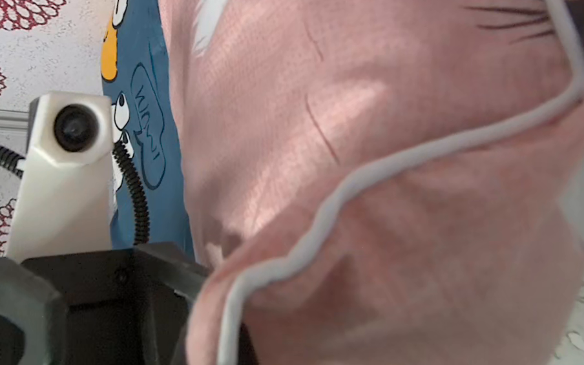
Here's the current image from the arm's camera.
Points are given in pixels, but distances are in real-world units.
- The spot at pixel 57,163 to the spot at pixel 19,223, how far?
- About 1.2 inches.
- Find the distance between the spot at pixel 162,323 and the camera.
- About 6.6 inches.
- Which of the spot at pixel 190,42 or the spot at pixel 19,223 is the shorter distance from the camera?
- The spot at pixel 19,223.
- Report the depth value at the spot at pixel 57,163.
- About 7.3 inches.
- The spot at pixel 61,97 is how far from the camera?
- About 7.3 inches.
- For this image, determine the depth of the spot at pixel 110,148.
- About 7.8 inches.
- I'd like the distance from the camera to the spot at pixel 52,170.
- About 7.3 inches.
